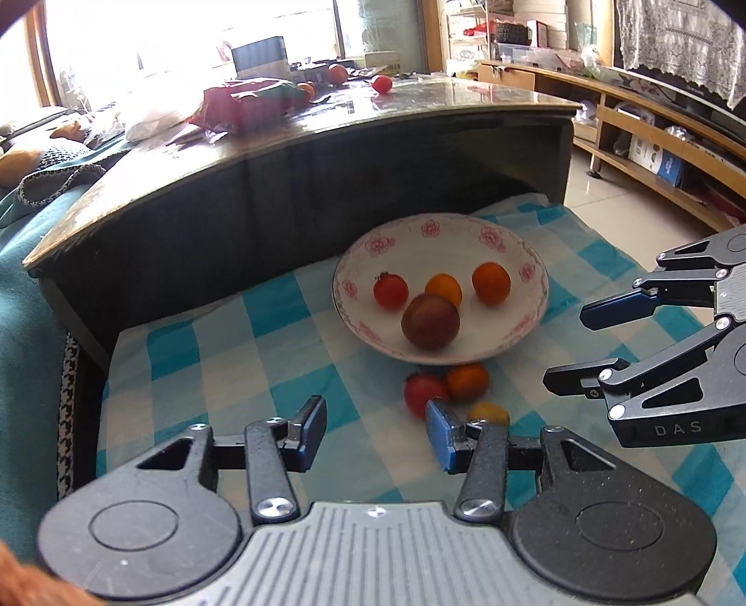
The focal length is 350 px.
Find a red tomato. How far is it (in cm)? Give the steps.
Location: (390, 289)
Opposite edges: (387, 310), (394, 274)
Span in pixels = √((394 - 387)² + (310 - 274)²) = 37 px
Physical span ≈ 3.0 cm
Distance from the camera = focal length × physical span / span in pixels = 350 × 3.0 / 37 = 28.4 cm
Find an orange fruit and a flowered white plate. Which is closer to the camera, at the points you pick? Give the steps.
Orange fruit: pixel (490, 280), depth ≈ 27.0 cm
Flowered white plate: pixel (418, 247), depth ≈ 34.1 cm
Comparison: 27.0 < 34.1
Closer to the camera: orange fruit
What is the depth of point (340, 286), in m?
0.292
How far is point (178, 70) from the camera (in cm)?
57.3
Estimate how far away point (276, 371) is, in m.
0.276
